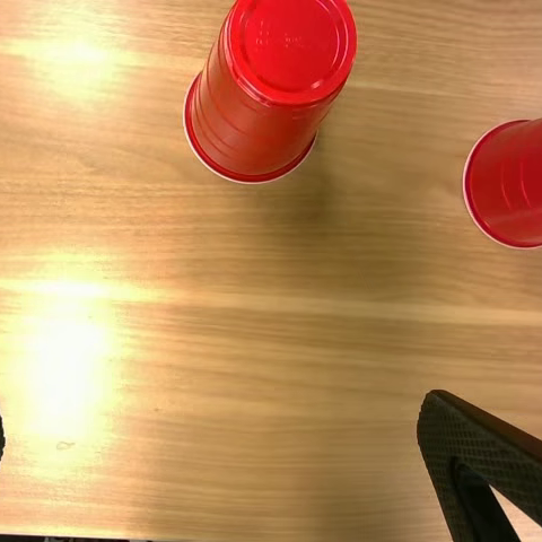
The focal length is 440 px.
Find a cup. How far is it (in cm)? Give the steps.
Pixel: (278, 67)
Opposite edges: (211, 51), (327, 111)
Size in the image = sqrt((327 - 211)^2 + (111 - 51)^2) = 131 px
True size ≈ 6.6 cm
Distance from the camera = focal length * true size / size in the image = 440 * 6.6 / 131 = 22.2 cm
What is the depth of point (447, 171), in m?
0.327
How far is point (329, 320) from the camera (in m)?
0.323
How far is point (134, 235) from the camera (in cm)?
31.2
